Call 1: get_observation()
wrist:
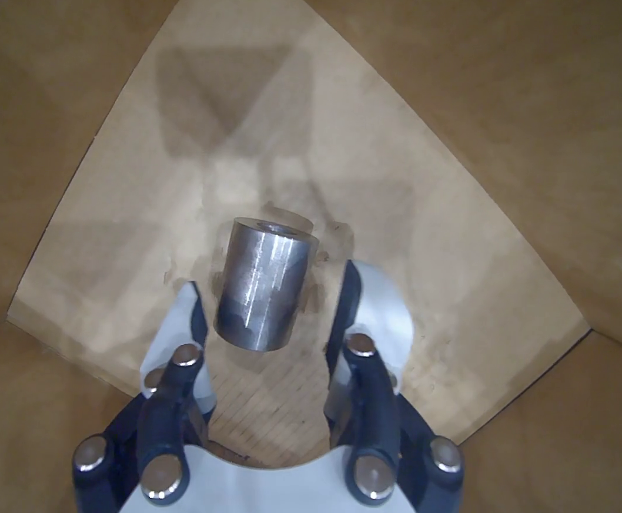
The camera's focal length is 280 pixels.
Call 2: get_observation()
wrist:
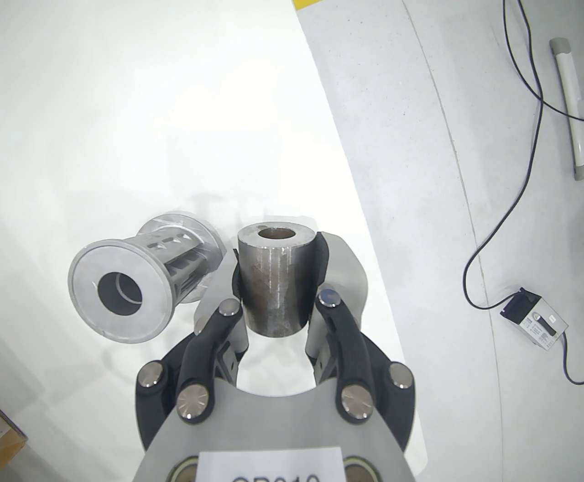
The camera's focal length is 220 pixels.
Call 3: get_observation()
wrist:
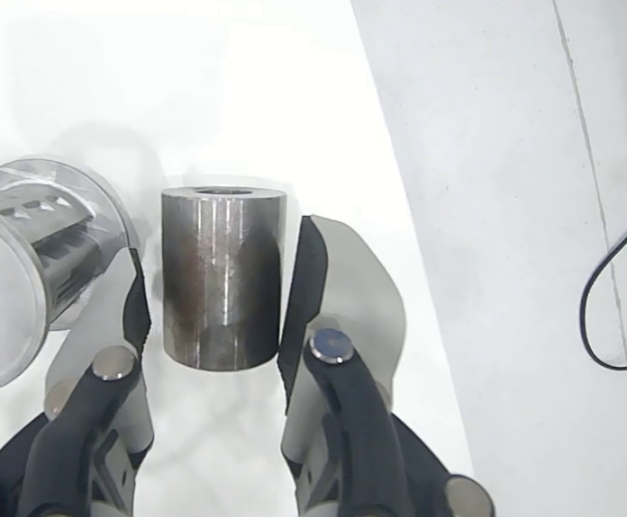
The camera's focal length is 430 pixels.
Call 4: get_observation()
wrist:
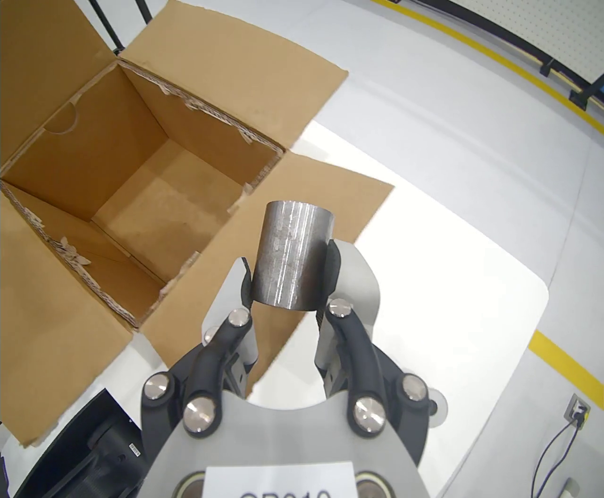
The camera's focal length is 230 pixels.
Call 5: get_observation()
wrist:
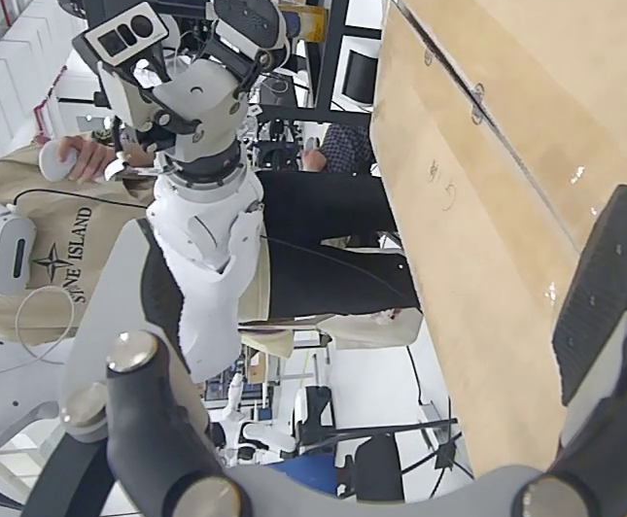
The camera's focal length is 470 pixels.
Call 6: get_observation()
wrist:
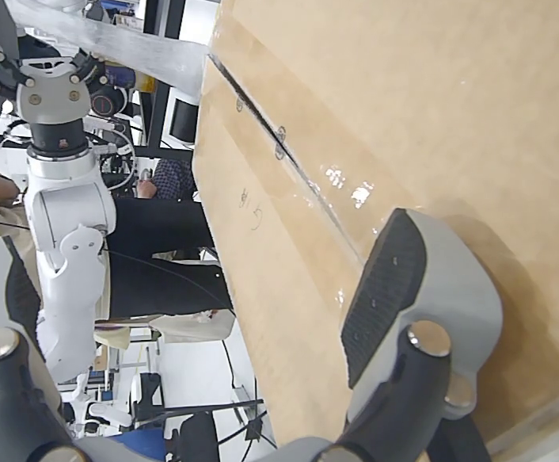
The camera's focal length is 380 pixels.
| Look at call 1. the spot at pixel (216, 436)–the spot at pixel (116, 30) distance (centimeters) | 21.1 |
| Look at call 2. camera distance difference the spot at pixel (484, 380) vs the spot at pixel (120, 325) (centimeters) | 66.1 |
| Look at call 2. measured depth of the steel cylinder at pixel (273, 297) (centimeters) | 9.7 |
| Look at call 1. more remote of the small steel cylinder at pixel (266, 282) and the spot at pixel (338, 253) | spot at pixel (338, 253) |
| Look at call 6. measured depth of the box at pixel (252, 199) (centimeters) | 22.9 |
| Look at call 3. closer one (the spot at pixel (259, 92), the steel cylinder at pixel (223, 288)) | steel cylinder at pixel (223, 288) |
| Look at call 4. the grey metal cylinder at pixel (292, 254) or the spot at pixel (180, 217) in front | grey metal cylinder at pixel (292, 254) |
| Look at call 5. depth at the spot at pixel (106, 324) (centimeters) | 9.7 |
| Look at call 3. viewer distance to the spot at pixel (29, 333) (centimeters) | 8.7 |
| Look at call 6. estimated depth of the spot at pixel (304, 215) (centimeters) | 17.9 |
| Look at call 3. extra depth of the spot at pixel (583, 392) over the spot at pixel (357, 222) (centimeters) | 68.6 |
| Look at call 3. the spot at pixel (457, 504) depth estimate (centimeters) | 7.5 |
